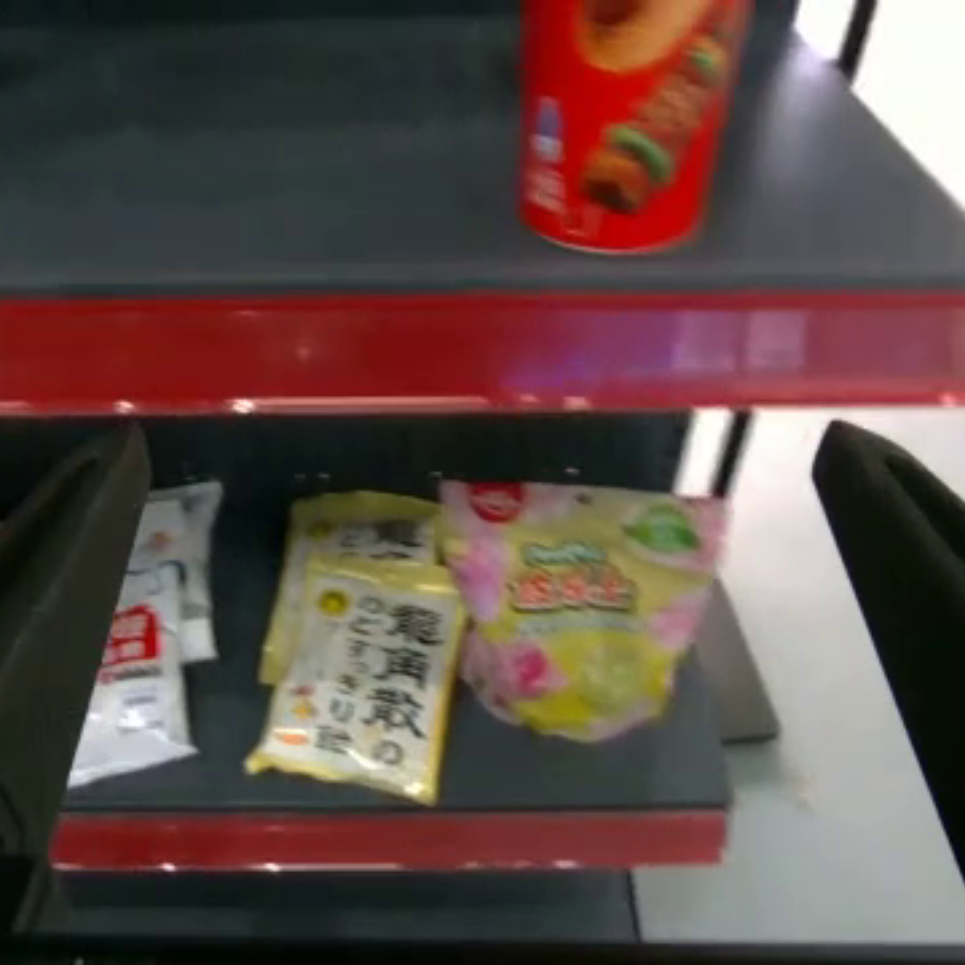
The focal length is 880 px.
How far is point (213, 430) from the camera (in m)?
0.75
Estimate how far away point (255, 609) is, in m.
0.72
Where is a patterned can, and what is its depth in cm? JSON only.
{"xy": [631, 57], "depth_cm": 26.8}
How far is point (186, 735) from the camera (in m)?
0.64
